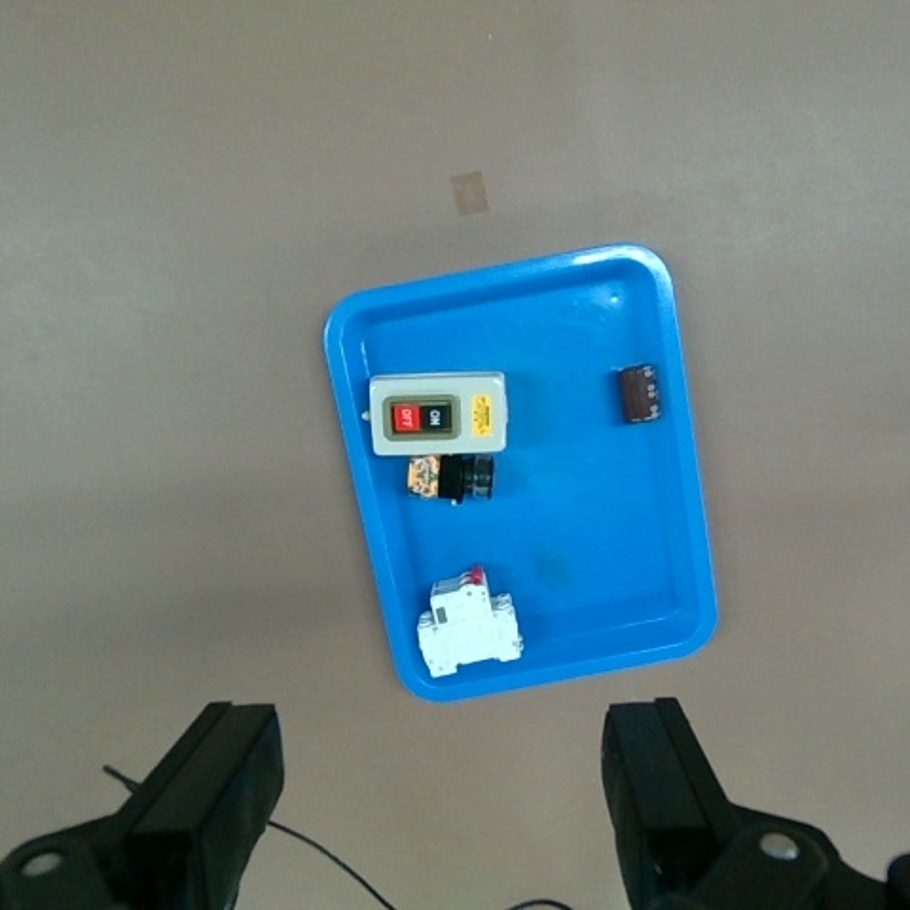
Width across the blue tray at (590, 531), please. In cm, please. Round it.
Approximately 26 cm.

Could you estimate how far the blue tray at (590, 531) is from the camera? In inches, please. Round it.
Approximately 24 in.

